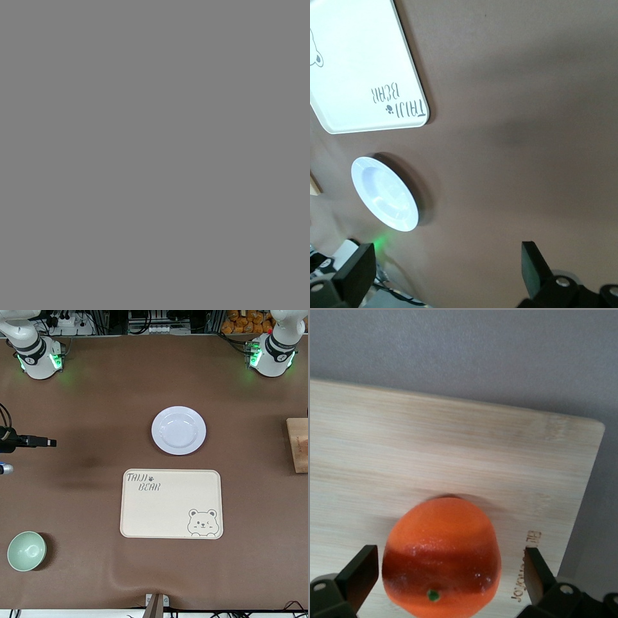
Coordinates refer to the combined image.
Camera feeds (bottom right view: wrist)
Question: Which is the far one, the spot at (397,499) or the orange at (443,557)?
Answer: spot at (397,499)

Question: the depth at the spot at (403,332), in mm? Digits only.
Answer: 157

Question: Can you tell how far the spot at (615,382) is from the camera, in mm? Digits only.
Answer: 161

